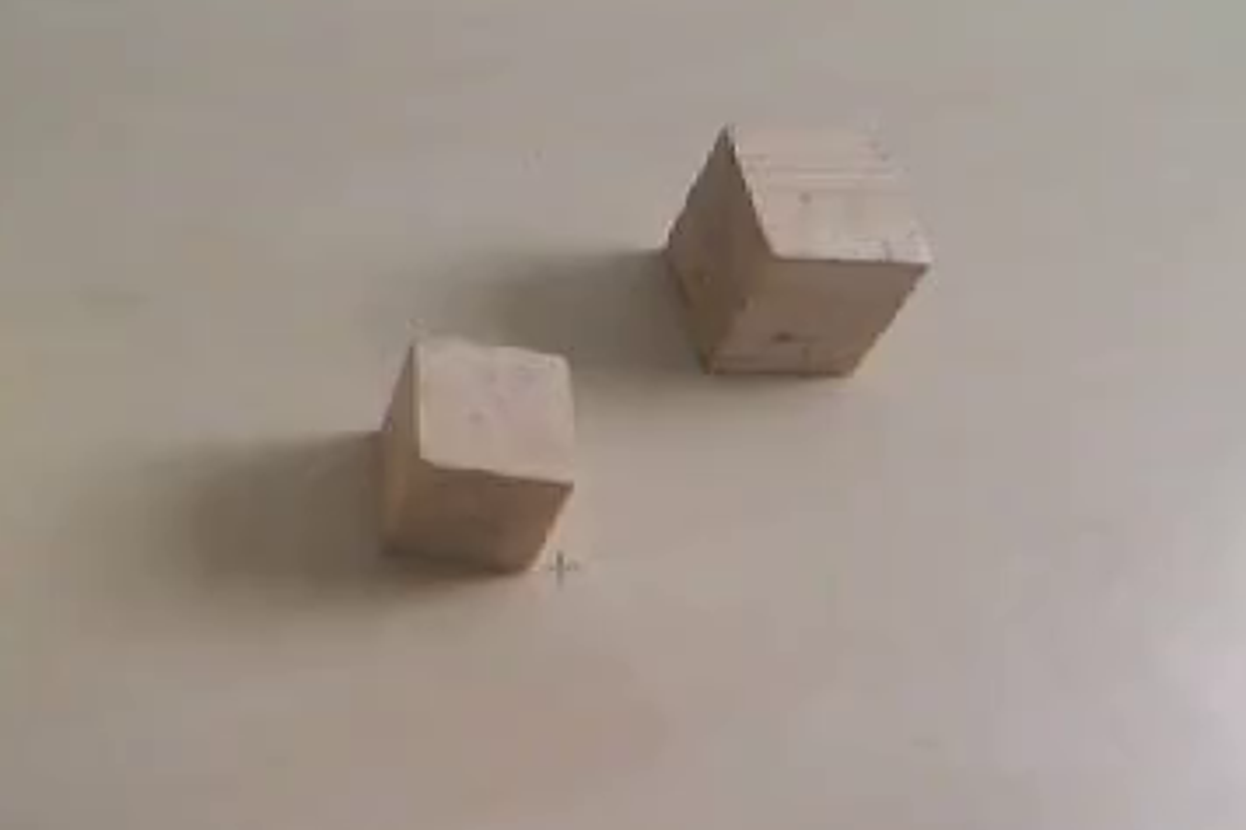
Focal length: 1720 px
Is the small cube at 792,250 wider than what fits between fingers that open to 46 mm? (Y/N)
Y
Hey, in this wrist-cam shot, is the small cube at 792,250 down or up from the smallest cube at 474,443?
Up
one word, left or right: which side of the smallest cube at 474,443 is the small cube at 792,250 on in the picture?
Right
